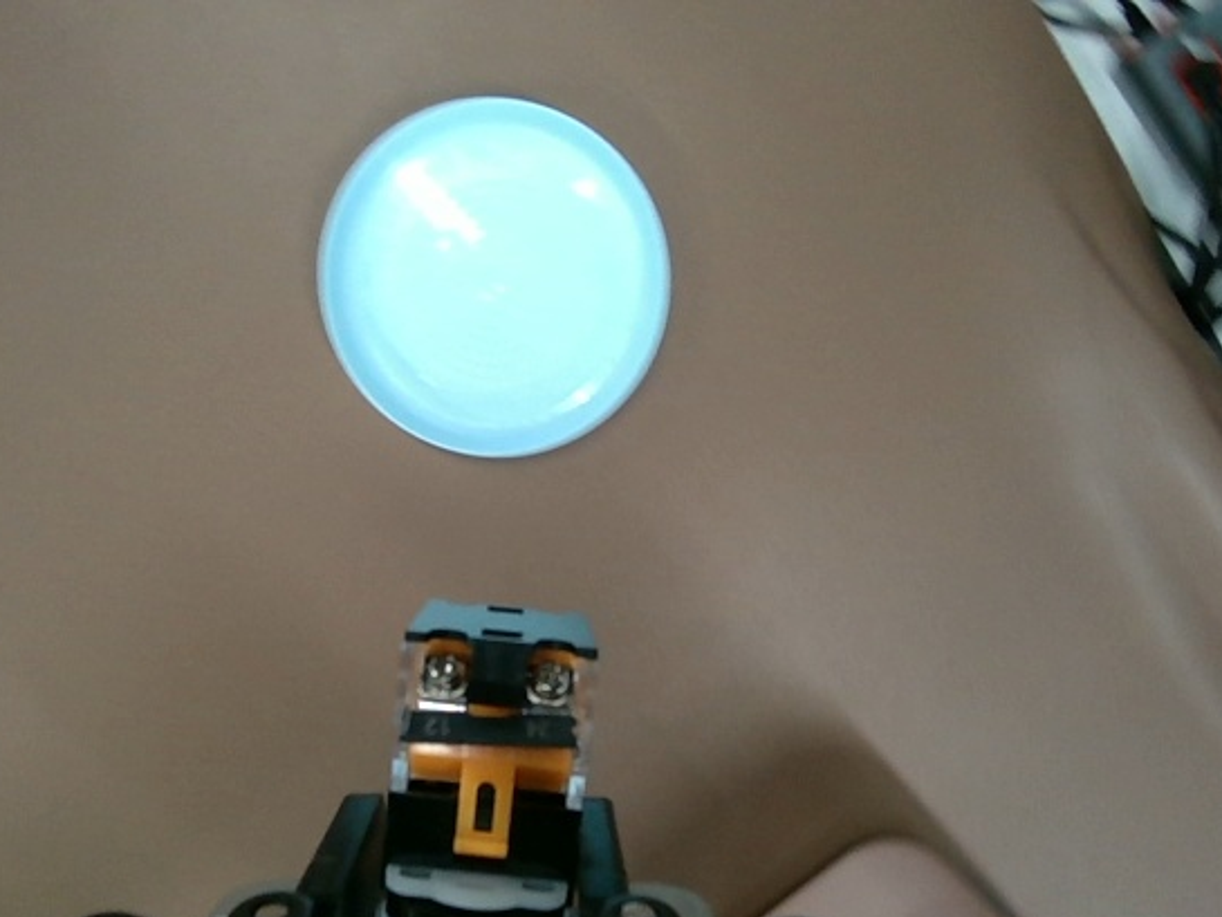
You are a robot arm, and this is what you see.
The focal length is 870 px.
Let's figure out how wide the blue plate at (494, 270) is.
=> I'd say 18.8 centimeters.
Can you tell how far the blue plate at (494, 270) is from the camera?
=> The blue plate at (494, 270) sits about 47.9 centimeters away.
